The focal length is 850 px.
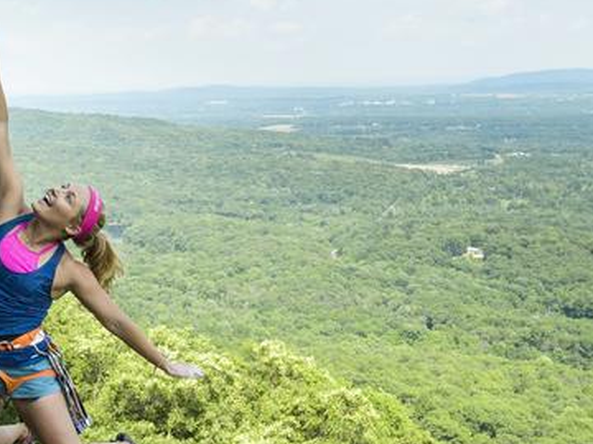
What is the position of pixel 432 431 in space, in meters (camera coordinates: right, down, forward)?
(7.48, 11.70, 48.05)

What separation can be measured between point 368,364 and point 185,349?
151 feet

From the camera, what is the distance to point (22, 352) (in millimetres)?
5747

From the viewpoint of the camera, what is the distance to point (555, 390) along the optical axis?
67.9 m

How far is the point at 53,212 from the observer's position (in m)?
5.59

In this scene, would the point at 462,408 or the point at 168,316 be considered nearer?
the point at 462,408

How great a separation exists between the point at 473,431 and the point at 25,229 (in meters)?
49.6

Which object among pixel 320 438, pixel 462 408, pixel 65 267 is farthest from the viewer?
pixel 462 408

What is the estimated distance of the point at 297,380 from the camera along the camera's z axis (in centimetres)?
2061

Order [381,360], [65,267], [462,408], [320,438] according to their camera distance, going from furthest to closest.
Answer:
[381,360] > [462,408] > [320,438] > [65,267]

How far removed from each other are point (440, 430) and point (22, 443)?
43.2 m

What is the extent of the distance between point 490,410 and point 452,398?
8.68 feet

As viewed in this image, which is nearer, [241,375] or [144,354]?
[144,354]

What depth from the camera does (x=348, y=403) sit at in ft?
62.8

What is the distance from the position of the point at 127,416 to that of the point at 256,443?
326cm

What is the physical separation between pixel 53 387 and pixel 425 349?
7533cm

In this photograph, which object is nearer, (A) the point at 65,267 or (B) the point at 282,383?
(A) the point at 65,267

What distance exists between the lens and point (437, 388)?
60.0 metres

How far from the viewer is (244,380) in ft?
62.5

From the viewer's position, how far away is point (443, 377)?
65.3 m

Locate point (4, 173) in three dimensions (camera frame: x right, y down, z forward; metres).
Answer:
(-2.11, -0.35, 5.97)

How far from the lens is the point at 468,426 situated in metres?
52.4

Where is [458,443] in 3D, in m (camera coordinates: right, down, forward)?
(8.59, 11.86, 46.30)
